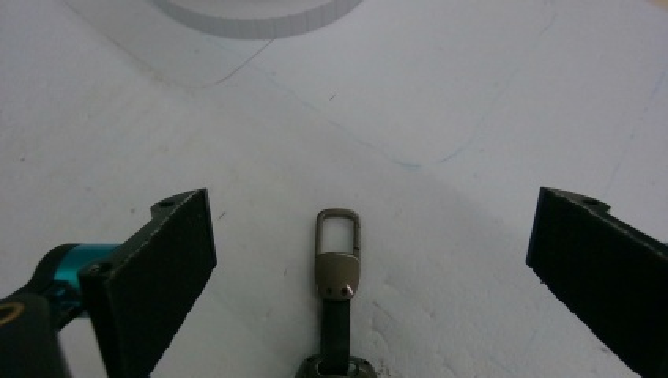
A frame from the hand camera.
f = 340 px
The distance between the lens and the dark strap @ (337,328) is 141 millimeters.
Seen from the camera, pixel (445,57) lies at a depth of 206 millimeters.
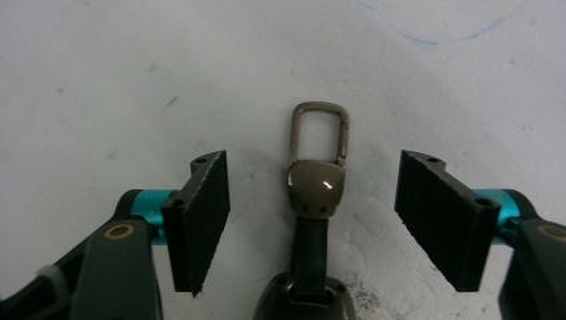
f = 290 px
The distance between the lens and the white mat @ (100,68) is 111 millimeters.
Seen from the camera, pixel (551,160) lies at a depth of 113 millimeters.
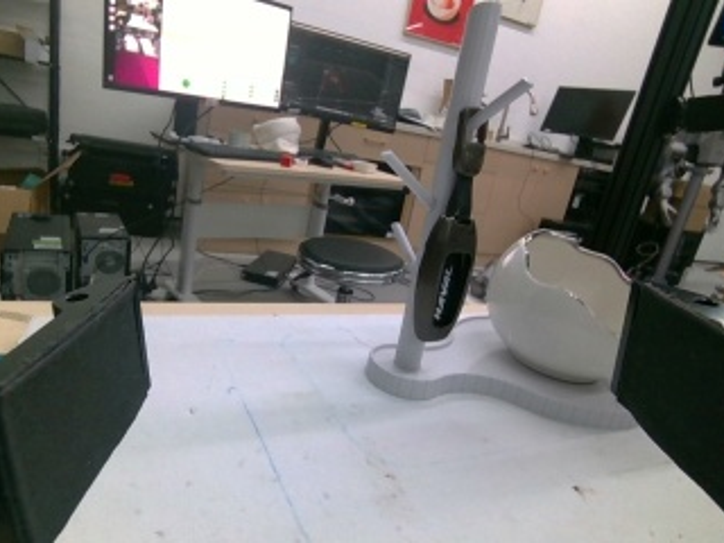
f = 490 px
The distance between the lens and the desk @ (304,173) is 1559 millimeters.
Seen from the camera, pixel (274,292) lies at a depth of 2232 millimeters.
